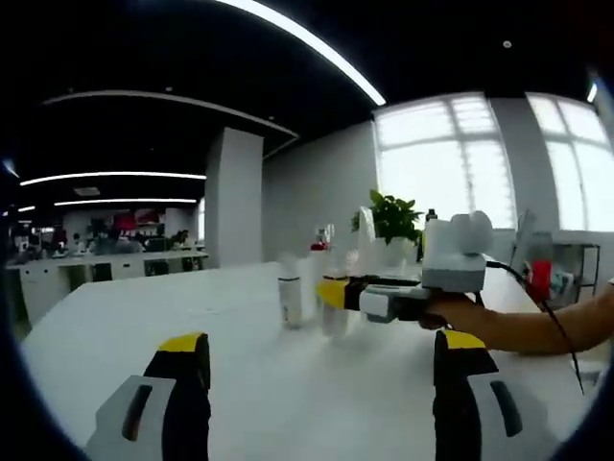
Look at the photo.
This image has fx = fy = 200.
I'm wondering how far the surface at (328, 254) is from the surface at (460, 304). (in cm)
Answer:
Approx. 17.1 centimetres.
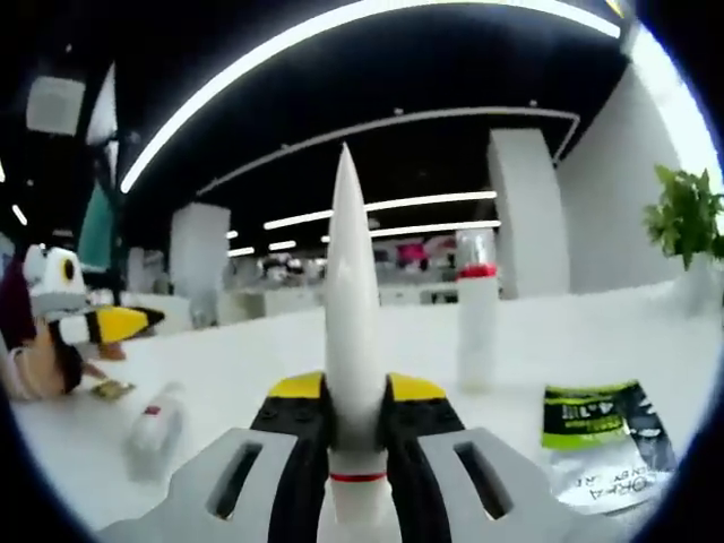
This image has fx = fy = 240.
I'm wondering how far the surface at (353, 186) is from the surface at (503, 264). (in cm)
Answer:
Approx. 311.6 centimetres.
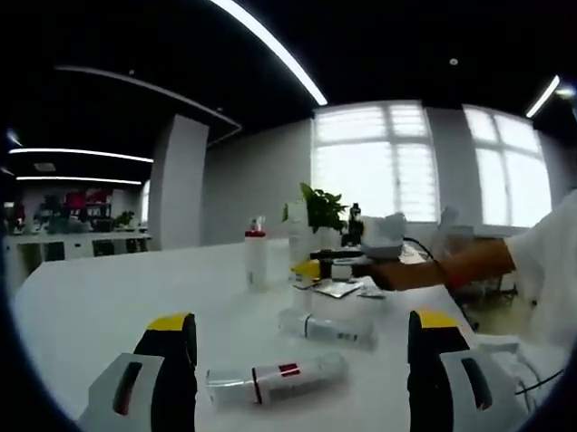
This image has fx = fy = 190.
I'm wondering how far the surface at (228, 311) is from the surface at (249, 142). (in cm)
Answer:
Approx. 331.0 centimetres.
